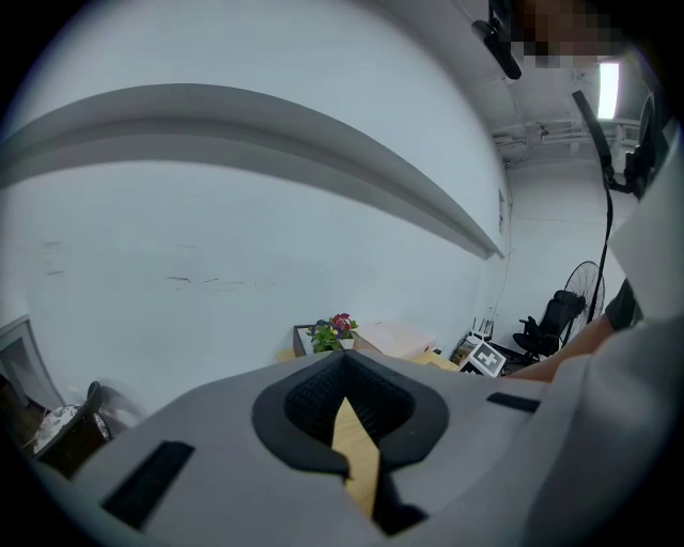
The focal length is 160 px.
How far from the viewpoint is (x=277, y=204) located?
46.1 centimetres

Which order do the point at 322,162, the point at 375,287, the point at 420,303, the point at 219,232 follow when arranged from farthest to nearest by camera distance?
the point at 420,303 > the point at 375,287 > the point at 322,162 > the point at 219,232

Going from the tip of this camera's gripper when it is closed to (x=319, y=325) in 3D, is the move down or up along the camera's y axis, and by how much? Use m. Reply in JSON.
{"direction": "down", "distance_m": 0.104}

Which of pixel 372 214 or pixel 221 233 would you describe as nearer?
pixel 221 233

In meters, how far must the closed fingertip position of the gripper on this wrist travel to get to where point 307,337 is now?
0.43

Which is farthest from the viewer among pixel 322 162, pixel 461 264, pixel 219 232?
pixel 461 264

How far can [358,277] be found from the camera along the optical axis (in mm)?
665

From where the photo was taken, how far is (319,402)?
0.250 feet

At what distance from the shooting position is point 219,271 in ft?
1.34

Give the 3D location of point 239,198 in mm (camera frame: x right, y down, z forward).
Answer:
(-306, -222, 402)

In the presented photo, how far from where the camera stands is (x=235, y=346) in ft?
1.51

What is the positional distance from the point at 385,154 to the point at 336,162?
7.06 inches

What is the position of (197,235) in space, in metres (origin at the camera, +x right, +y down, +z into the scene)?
(-0.417, -0.108, 0.359)

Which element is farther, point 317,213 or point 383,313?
point 383,313

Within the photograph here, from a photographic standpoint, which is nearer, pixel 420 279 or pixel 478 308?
pixel 420 279

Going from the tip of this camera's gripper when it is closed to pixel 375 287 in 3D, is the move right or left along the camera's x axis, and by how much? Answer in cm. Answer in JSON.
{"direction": "right", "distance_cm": 13.6}

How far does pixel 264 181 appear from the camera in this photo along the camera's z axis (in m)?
0.43

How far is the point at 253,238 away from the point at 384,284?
575 millimetres

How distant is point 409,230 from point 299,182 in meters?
0.58

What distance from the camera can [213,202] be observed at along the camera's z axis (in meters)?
0.36

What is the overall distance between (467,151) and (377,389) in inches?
55.76

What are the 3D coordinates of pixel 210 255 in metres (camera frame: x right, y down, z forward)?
(-0.388, -0.051, 0.388)

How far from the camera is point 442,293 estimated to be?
1096 mm

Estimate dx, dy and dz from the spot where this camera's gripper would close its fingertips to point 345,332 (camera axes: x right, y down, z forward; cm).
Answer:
(-0.2, 15.8, 44.3)

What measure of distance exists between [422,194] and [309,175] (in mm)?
577

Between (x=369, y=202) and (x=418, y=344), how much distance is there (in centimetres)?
61.0

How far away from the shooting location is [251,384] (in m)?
0.06
